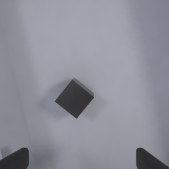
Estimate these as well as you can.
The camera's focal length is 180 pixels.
Query: From where this photo was taken, how far away is the bin located at (116,51)? [centimetres]
Result: 21.4
Query: From the camera's point of view, is the cube located at (75,98) more than 45 cm away? Yes or no?
Result: no
Query: what depth is the surface at (130,122) at
[centimetres]
Result: 22.3
Query: Let me check the distance from the surface at (126,31) to the bin located at (116,51). [centimetres]
Result: 2.6
Query: I want to know how far the surface at (75,107) is from the camera. [centimetres]
Result: 19.3
Query: The surface at (106,22) — depth? [centimetres]
Result: 21.0
Query: Tell me the distance from the viewpoint to the surface at (116,28). [centimetres]
Result: 21.1
